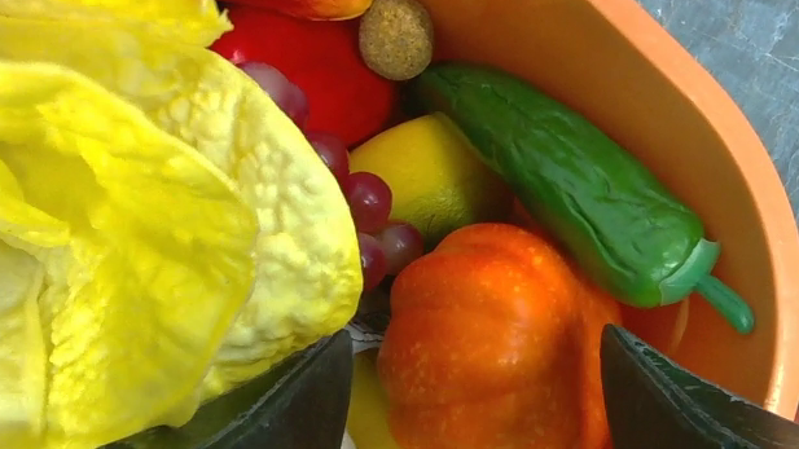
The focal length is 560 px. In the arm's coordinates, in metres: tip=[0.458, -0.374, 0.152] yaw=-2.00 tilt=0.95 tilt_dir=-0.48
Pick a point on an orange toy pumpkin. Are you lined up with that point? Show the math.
Orange toy pumpkin: pixel (494, 356)
Where the gripper would land if it went straight down: (474, 336)
Error right in the image ≈ 0.004 m
Error up in the image ≈ -0.005 m
Image right, in the arm's axes = (cos(yaw), sin(yaw)) = (cos(-2.00), sin(-2.00)) = (-0.416, -0.909)
Image up, in the arm's axes = (-sin(yaw), cos(yaw)) = (0.909, -0.416)
Move = error right × image right + error up × image up = 0.004 × (-0.416, -0.909) + (-0.005) × (0.909, -0.416) = (-0.006, -0.002) m
Target = tip + move = (0.458, -0.374) + (-0.006, -0.002) = (0.452, -0.376) m
Distance to move = √((-0.006)² + (-0.002)²) = 0.006 m
Lined up (within 0.02 m)? 0.006 < 0.02, so yes
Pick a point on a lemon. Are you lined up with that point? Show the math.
Lemon: pixel (435, 181)
Where the gripper would land if it went straight down: (474, 336)
Error right in the image ≈ -0.010 m
Error up in the image ≈ 0.048 m
Image right, in the arm's axes = (cos(yaw), sin(yaw)) = (cos(-2.00), sin(-2.00)) = (-0.416, -0.909)
Image up, in the arm's axes = (-sin(yaw), cos(yaw)) = (0.909, -0.416)
Move = error right × image right + error up × image up = -0.010 × (-0.416, -0.909) + 0.048 × (0.909, -0.416) = (0.048, -0.011) m
Target = tip + move = (0.458, -0.374) + (0.048, -0.011) = (0.506, -0.385) m
Distance to move = √(0.048² + (-0.011)²) = 0.049 m
Lined up (within 0.02 m)? 0.049 ≥ 0.02, so no
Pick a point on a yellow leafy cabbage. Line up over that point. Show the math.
Yellow leafy cabbage: pixel (118, 214)
Where the gripper would land if it went straight down: (474, 336)
Error right in the image ≈ -0.068 m
Error up in the image ≈ 0.026 m
Image right, in the arm's axes = (cos(yaw), sin(yaw)) = (cos(-2.00), sin(-2.00)) = (-0.416, -0.909)
Image up, in the arm's axes = (-sin(yaw), cos(yaw)) = (0.909, -0.416)
Move = error right × image right + error up × image up = -0.068 × (-0.416, -0.909) + 0.026 × (0.909, -0.416) = (0.052, 0.051) m
Target = tip + move = (0.458, -0.374) + (0.052, 0.051) = (0.510, -0.323) m
Distance to move = √(0.052² + 0.051²) = 0.073 m
Lined up already (within 0.02 m)? 0.073 ≥ 0.02, so no
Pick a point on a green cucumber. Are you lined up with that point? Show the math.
Green cucumber: pixel (584, 194)
Where the gripper would land if it went straight down: (474, 336)
Error right in the image ≈ 0.029 m
Error up in the image ≈ 0.037 m
Image right, in the arm's axes = (cos(yaw), sin(yaw)) = (cos(-2.00), sin(-2.00)) = (-0.416, -0.909)
Image up, in the arm's axes = (-sin(yaw), cos(yaw)) = (0.909, -0.416)
Move = error right × image right + error up × image up = 0.029 × (-0.416, -0.909) + 0.037 × (0.909, -0.416) = (0.022, -0.042) m
Target = tip + move = (0.458, -0.374) + (0.022, -0.042) = (0.480, -0.416) m
Distance to move = √(0.022² + (-0.042)²) = 0.047 m
Lined up (within 0.02 m)? 0.047 ≥ 0.02, so no
